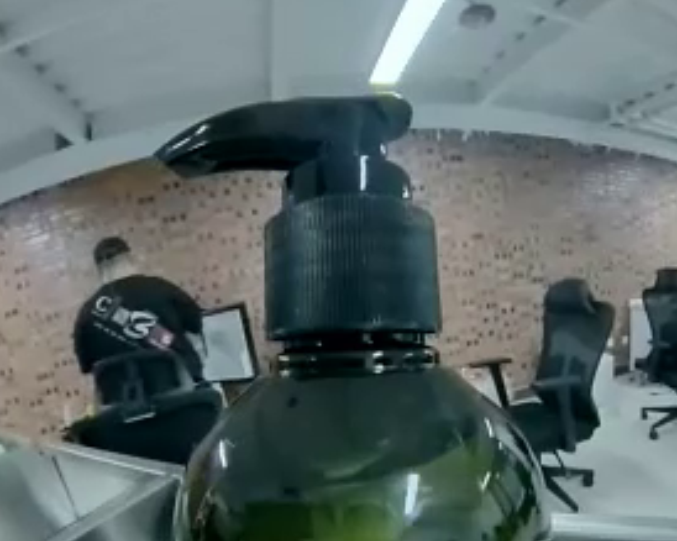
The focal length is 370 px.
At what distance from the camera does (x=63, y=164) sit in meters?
3.38

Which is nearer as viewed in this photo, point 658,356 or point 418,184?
point 658,356

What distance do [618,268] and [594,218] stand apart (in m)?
0.71

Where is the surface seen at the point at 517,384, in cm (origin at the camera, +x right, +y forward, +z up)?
(202.0, 379.2, -117.0)

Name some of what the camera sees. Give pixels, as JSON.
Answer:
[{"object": "green pump bottle", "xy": [357, 517]}]

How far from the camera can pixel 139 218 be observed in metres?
3.44

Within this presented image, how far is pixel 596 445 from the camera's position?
232.7 centimetres

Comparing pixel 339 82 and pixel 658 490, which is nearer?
pixel 658 490

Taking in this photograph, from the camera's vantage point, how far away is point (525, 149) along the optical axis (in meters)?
4.07

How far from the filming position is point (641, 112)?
3680 mm

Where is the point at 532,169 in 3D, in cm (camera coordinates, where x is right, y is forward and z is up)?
(208.1, 406.1, 123.3)

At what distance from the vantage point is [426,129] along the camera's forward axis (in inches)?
153.77

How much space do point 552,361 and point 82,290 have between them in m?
3.92

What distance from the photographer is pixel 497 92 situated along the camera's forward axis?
3.71 m

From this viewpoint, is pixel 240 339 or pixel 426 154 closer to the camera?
pixel 240 339

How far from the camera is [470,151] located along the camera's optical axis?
3959mm

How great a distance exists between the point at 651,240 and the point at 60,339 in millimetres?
6926

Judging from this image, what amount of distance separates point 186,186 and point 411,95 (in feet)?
7.57
